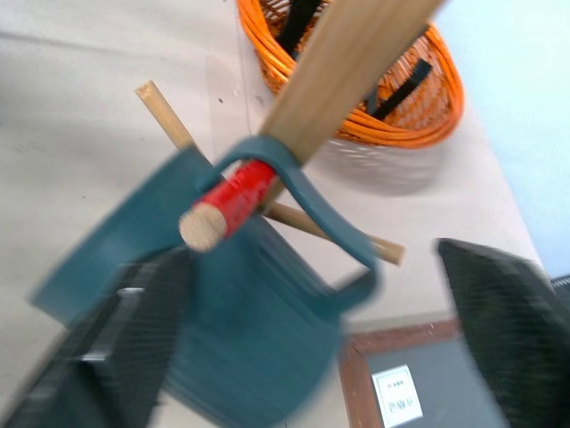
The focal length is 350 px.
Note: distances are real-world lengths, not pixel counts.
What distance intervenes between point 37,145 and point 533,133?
1.895 feet

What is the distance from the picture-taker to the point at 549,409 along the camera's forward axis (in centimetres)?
6.5

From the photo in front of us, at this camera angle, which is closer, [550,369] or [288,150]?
[550,369]

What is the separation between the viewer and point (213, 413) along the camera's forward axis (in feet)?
0.410

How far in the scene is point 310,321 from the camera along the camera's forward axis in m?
0.135

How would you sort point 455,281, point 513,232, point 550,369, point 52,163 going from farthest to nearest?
point 513,232, point 52,163, point 455,281, point 550,369

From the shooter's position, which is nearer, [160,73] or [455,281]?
[455,281]

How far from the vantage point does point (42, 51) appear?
27.9 centimetres

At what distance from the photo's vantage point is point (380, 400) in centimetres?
25.4

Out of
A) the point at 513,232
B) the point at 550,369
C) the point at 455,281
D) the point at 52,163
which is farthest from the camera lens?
the point at 513,232

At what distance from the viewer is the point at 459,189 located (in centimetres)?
40.8

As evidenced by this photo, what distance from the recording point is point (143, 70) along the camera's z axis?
1.016 ft

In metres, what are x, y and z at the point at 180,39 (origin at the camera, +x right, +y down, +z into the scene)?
(-0.097, -0.169, 0.338)

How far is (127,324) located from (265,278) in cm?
6.6

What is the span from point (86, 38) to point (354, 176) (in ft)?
0.884

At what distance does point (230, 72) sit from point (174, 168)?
0.256 meters

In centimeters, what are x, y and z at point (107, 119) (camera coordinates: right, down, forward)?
(-13.8, -7.5, 27.8)

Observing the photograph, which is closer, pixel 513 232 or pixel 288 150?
pixel 288 150

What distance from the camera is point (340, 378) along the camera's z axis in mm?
255

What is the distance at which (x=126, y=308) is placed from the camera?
0.067 m

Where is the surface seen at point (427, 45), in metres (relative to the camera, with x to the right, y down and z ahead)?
(0.167, -0.192, 0.396)

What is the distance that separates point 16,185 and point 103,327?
0.752 feet

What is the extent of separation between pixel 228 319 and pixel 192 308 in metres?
0.015
